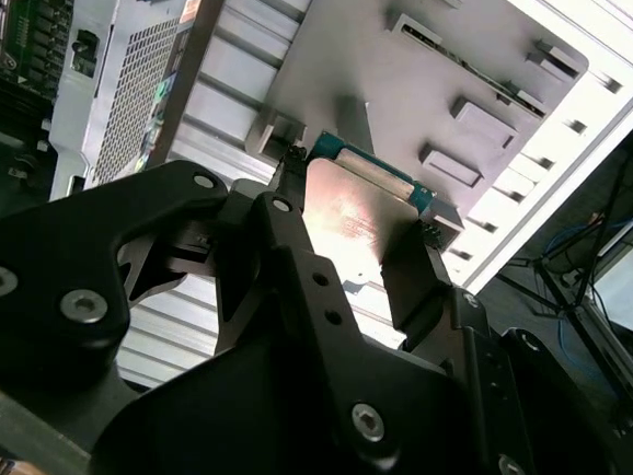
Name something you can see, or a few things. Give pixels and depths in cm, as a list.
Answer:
- cpu (356, 226): 15.4 cm

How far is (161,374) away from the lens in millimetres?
576

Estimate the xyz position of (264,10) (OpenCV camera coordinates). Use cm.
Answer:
(-4.0, -17.6, 33.6)

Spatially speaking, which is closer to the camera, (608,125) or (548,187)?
(608,125)

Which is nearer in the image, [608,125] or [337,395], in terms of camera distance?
[337,395]

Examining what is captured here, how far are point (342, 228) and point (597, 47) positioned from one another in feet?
1.057

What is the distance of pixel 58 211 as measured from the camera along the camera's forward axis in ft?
0.254

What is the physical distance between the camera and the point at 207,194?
4.03 inches

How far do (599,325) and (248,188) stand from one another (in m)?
1.221

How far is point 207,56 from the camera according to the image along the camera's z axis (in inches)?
13.96

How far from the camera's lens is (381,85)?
14.08 inches

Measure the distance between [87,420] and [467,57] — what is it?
14.29 inches

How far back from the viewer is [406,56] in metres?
0.345

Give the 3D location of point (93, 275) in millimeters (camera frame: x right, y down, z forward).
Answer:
(-35, 6, 69)

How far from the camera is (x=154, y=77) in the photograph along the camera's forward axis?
294 millimetres

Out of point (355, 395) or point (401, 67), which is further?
point (401, 67)

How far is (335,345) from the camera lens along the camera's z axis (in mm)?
72

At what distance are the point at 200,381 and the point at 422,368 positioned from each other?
4.5cm
